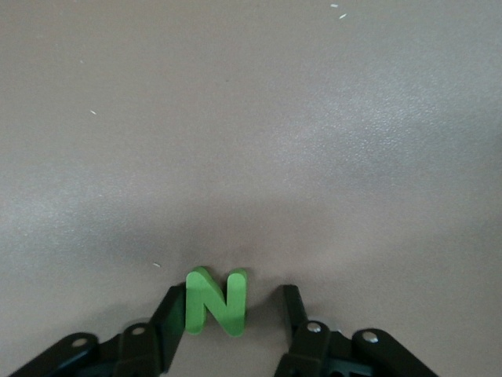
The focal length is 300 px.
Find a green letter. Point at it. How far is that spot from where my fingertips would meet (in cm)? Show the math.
Where the fingertips would meet: pixel (232, 300), depth ~ 16.4 cm
Green letter: pixel (205, 294), depth ~ 14.5 cm
Ahead = object depth - fingertip depth = 14.5 - 16.4 = -1.9 cm
Right of the fingertips ~ -1.2 cm
Down from the fingertips ~ -0.9 cm
Straight-line distance = sqrt(ahead**2 + right**2 + down**2) = sqrt((-1.9)**2 + (-1.2)**2 + (-0.9)**2) = 2.4 cm
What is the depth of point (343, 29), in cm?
15.3
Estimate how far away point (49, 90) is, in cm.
16.0
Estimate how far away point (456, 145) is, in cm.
15.2
